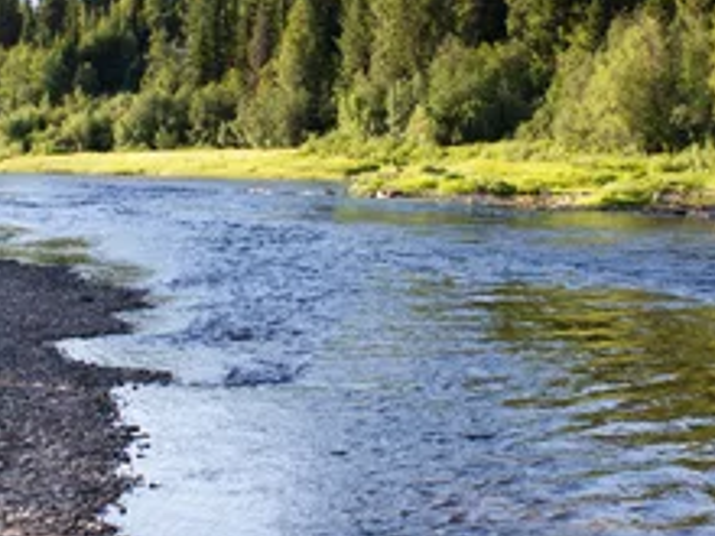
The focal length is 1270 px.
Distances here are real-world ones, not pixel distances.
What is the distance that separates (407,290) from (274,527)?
1745 cm

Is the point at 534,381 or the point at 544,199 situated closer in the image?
the point at 534,381

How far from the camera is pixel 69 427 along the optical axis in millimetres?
14593

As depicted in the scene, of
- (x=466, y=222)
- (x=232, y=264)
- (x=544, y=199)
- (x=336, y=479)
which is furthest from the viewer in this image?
(x=544, y=199)

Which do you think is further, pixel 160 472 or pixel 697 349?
pixel 697 349

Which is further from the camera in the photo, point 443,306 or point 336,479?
point 443,306

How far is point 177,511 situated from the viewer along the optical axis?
12068 millimetres

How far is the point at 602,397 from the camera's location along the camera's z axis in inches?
674

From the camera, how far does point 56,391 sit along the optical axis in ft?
54.1

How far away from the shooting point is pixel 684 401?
17.0m

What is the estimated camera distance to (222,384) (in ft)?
59.5

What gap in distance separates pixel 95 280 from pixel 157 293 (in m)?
2.16

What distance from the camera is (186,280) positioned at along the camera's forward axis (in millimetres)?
31201

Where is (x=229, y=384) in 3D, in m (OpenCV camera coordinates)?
(-1.80, 1.63, 18.15)

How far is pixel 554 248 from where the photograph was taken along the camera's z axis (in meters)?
38.6

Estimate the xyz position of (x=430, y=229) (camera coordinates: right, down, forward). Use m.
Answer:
(2.69, -1.46, 46.74)

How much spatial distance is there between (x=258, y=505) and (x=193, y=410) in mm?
4271

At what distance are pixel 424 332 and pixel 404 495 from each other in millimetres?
10294

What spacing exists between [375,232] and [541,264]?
11909 mm

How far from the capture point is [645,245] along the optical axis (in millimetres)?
39524

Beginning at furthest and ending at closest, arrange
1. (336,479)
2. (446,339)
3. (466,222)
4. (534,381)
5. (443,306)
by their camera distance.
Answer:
(466,222), (443,306), (446,339), (534,381), (336,479)

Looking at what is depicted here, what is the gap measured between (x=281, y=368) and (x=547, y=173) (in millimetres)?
58538

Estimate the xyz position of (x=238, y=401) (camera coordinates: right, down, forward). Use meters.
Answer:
(-1.56, 1.74, 17.06)
